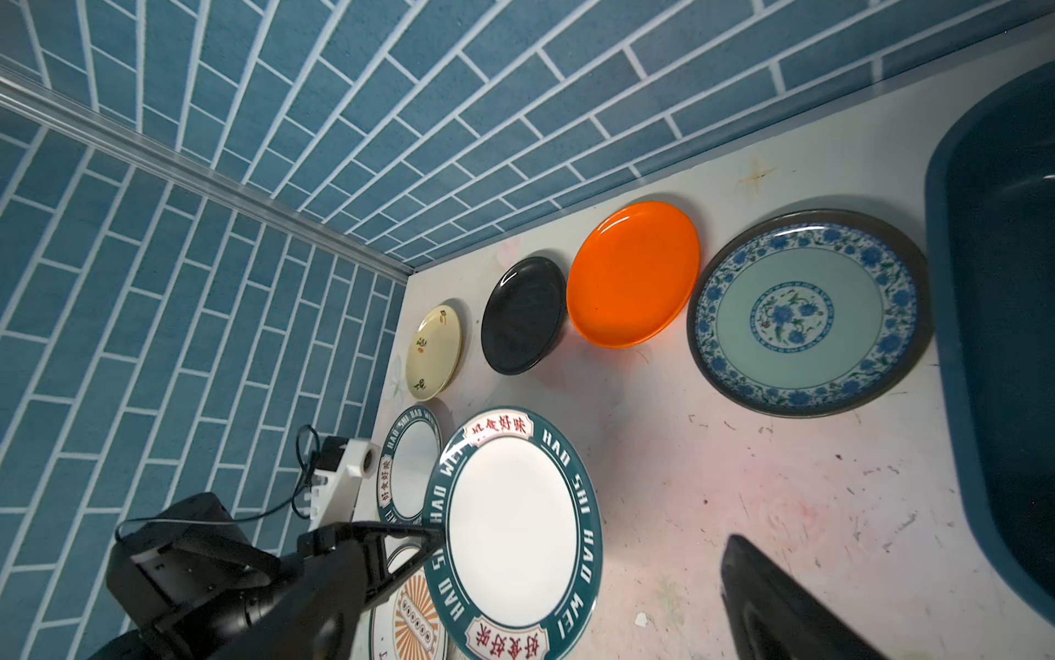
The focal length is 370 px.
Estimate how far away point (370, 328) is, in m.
0.782
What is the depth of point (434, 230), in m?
0.657
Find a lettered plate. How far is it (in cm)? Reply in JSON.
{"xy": [514, 573], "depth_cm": 29.2}
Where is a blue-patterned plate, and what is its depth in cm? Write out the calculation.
Location: (811, 303)
Opposite edges: (797, 212), (819, 415)
Size in the image = sqrt((819 - 797)**2 + (415 - 212)**2) = 204 px
Real size ~ 14.9 cm
Depth = focal length * real size / size in the image = 370 * 14.9 / 204 = 27.0 cm
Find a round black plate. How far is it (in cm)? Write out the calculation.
Location: (525, 303)
Opposite edges: (502, 373), (545, 258)
Size in the image = sqrt((545 - 502)**2 + (373 - 258)**2) = 123 px
Real size ~ 15.0 cm
Depth = focal length * real size / size in the image = 370 * 15.0 / 123 = 45.1 cm
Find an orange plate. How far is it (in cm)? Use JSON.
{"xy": [635, 269], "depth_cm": 39.3}
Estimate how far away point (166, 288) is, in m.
0.560
